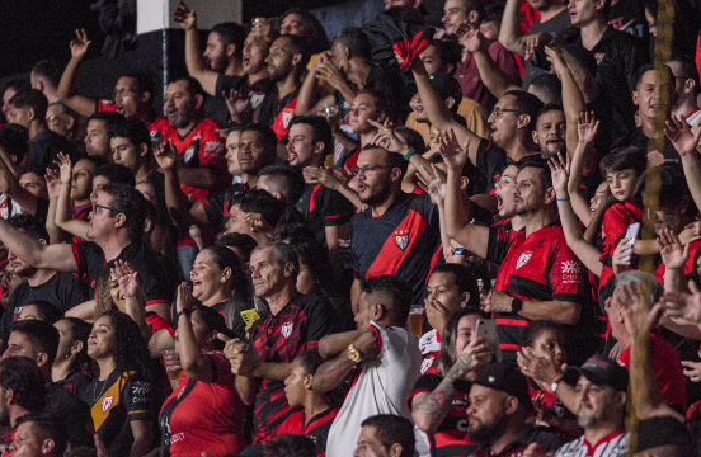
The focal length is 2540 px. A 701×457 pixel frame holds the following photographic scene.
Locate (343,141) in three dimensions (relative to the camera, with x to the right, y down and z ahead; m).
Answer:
(-0.05, -0.56, 16.52)

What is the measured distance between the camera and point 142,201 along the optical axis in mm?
15058

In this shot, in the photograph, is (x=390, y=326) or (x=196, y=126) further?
(x=196, y=126)

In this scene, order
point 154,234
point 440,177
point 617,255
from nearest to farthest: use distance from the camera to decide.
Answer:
point 617,255 → point 440,177 → point 154,234

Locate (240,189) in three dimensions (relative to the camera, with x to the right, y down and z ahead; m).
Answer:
(-0.69, -0.24, 16.07)

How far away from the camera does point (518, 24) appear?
52.7ft

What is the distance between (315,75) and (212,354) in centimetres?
585

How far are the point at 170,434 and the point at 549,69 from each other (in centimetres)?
435

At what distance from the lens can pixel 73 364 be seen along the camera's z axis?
13573 mm

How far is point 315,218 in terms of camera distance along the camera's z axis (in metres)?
15.4

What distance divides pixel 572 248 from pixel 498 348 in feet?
5.01

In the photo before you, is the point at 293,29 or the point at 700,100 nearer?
the point at 700,100

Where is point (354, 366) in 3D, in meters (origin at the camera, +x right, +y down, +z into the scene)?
(0.02, 0.60, 11.10)

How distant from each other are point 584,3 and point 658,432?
6707mm

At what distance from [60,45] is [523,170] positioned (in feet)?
54.4

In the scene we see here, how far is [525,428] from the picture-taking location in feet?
31.7

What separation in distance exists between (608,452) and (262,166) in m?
8.13

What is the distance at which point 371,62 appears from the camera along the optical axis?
679 inches

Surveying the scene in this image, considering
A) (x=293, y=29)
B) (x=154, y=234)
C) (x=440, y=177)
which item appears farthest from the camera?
(x=293, y=29)

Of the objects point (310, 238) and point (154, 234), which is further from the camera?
point (154, 234)

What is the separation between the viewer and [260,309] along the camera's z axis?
531 inches

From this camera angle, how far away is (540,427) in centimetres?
970

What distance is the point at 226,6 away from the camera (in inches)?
930
